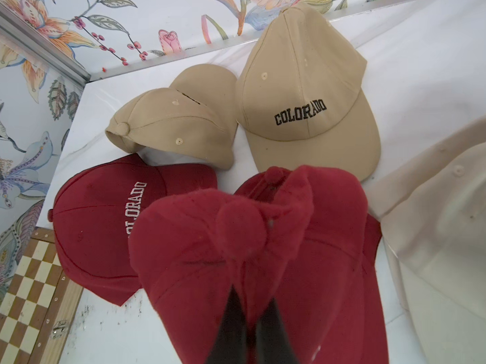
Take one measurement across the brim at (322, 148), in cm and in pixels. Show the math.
Actual size ≈ 16.5 cm
Edge pixels: (259, 171), (377, 129)
Size in pixels = √((377 - 259)² + (171 - 129)²) = 125 px
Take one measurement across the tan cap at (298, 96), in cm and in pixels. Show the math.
Actual size ≈ 17.2 cm
Edge pixels: (237, 107), (360, 86)
Size in pixels = √((360 - 237)² + (107 - 86)²) = 125 px
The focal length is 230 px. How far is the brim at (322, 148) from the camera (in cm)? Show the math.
Distance from the camera = focal length · actual size / size in pixels = 230 · 16.5 / 125 = 30.4 cm
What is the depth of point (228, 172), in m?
0.345
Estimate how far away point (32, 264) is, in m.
0.357
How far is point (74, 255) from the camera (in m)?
0.270
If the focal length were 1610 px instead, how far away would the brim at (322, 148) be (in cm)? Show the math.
Distance from the camera = focal length · actual size / size in pixels = 1610 · 16.5 / 125 = 212.5 cm
